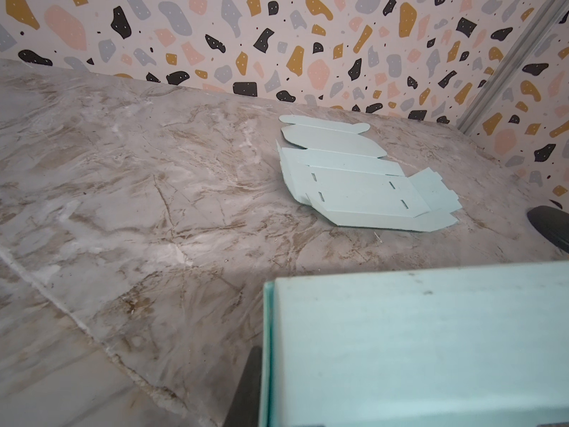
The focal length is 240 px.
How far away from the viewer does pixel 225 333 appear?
199 millimetres

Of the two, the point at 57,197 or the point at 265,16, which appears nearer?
the point at 57,197

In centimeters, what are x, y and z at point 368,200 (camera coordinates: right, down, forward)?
(13.0, -1.8, 38.3)

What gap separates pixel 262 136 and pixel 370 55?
1.162 feet

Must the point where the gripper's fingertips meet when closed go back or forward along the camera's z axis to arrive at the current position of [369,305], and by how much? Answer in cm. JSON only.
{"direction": "back", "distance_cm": 2.0}

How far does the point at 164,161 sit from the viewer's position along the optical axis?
0.33 metres

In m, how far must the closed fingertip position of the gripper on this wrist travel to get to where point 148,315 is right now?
0.15

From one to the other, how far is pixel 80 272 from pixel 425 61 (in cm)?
79.1

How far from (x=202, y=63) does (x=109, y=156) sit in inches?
12.14

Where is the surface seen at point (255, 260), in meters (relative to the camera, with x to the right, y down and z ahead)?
(-0.032, 0.048, 0.257)

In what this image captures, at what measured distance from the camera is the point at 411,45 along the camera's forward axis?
600 millimetres

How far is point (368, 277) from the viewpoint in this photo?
7.9cm

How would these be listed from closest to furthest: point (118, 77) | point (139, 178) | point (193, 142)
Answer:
1. point (139, 178)
2. point (193, 142)
3. point (118, 77)

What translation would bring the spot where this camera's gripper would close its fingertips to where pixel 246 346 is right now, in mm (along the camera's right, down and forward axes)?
(-26, 50, 105)

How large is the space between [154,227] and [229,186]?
110 millimetres

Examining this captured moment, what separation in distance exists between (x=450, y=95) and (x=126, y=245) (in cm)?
85.5

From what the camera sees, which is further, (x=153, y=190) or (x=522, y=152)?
(x=522, y=152)

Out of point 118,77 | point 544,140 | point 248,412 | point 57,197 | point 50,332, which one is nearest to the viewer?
point 248,412

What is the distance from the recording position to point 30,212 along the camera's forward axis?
8.97 inches

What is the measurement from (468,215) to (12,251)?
23.53 inches

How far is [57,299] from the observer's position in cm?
18.3

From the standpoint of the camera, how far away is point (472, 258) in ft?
1.14

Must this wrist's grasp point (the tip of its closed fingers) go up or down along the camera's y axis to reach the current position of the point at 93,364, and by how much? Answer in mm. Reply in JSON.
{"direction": "down", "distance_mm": 47}

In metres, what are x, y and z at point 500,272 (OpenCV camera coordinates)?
(0.071, 0.018, 0.083)

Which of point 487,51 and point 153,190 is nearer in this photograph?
point 153,190

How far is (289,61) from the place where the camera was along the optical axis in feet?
1.82

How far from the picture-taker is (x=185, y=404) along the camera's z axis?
0.16m
